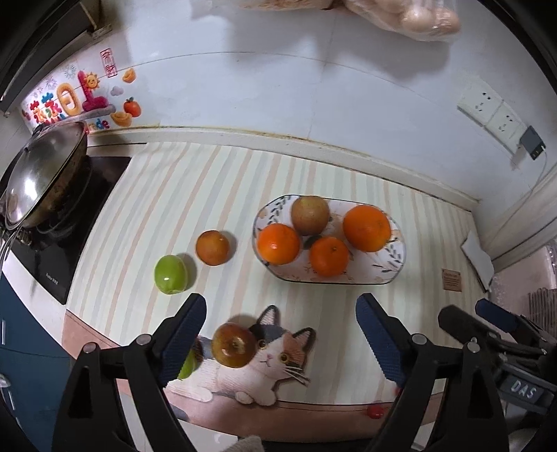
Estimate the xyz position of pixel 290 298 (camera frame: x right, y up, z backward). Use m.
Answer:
(0.017, -0.099, -0.328)

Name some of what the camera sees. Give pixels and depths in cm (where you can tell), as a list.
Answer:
- red-brown apple (234, 344): 23.9 cm
- black stove (70, 264)
- lidded wok (42, 174)
- green fruit (171, 274): 27.9 cm
- brownish fruit (310, 214): 32.5 cm
- tiled wall (279, 97): 34.6 cm

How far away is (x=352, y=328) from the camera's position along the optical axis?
0.312 metres

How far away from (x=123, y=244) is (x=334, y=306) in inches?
16.06

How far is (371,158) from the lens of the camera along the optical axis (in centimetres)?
43.0

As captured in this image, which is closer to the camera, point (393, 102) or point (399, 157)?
point (393, 102)

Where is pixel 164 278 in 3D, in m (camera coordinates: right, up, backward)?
(-0.169, -0.062, -0.274)

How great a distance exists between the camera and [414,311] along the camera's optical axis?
1.080ft

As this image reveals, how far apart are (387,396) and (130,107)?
831mm

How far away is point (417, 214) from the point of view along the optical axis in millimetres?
428

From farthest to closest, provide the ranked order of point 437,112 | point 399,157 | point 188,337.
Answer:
point 399,157, point 437,112, point 188,337

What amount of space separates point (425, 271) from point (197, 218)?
1.538ft

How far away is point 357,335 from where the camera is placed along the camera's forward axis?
307 millimetres

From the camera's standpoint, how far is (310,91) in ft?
1.060

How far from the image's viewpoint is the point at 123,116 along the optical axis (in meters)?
0.389

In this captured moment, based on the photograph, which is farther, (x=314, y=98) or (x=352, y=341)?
(x=314, y=98)

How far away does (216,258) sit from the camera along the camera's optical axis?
0.306 metres

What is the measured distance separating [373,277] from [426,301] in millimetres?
146
